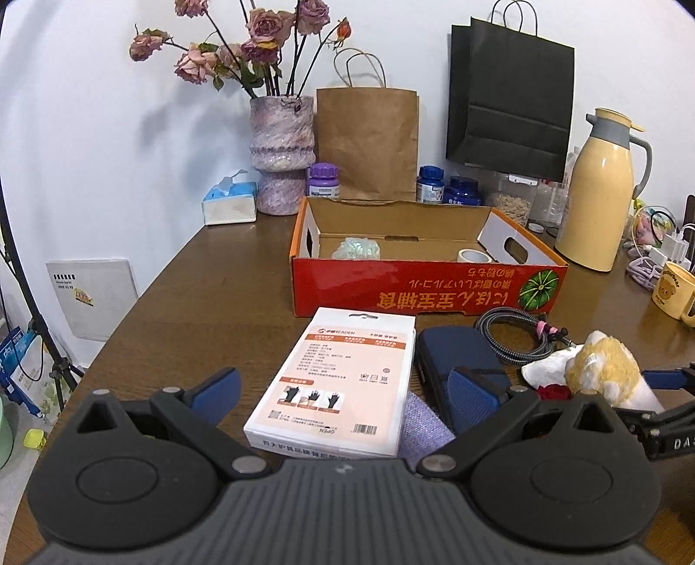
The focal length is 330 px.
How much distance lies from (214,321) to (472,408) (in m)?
0.289

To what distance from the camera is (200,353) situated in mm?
286

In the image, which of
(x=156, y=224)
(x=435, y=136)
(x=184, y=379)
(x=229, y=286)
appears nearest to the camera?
(x=184, y=379)

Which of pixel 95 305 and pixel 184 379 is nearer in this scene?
pixel 184 379

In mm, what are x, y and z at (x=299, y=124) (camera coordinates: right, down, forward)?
(-85, -306, 539)

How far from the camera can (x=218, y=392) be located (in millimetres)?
115

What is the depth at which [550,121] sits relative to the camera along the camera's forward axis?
514 mm

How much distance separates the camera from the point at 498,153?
560 millimetres

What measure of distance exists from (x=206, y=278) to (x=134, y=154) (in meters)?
0.533

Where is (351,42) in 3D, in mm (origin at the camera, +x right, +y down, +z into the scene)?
(13, -526, 542)

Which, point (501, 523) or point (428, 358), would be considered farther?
point (428, 358)

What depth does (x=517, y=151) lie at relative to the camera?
1.823ft

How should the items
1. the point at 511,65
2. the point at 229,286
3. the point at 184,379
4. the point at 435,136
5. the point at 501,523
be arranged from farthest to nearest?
the point at 435,136 → the point at 511,65 → the point at 229,286 → the point at 184,379 → the point at 501,523

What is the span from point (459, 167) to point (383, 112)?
23.7 centimetres

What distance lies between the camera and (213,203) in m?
0.559

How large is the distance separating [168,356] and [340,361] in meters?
0.174

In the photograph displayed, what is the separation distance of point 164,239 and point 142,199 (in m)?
0.129

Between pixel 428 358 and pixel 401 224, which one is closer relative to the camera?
pixel 428 358

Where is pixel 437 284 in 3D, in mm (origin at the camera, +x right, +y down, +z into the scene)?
(95, -5, 326)

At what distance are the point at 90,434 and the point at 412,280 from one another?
300 mm

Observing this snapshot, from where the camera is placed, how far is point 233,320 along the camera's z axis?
1.092 feet

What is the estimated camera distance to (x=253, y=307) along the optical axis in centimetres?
35.7

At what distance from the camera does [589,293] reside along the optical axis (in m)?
0.416
